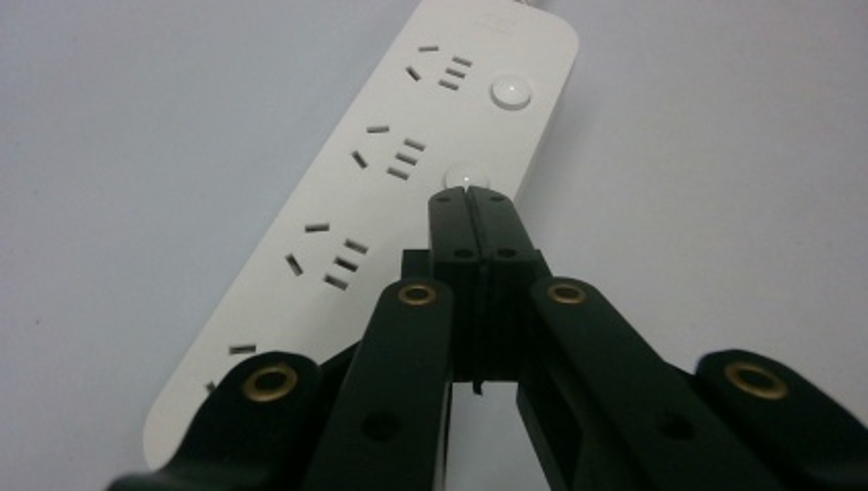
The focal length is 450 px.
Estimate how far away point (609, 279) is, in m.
0.17
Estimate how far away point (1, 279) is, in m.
0.17
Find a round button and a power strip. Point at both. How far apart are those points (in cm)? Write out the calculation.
Round button: at (510, 88), depth ~ 16.8 cm
Power strip: at (441, 127), depth ~ 16.3 cm
Gap across the image ~ 3.1 cm
Depth gap = 16.8 - 16.3 = 0.5 cm
Distance = sqrt(gap across the image**2 + depth gap**2) = sqrt(3.1**2 + 0.5**2) = 3.1 cm
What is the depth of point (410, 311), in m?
0.07
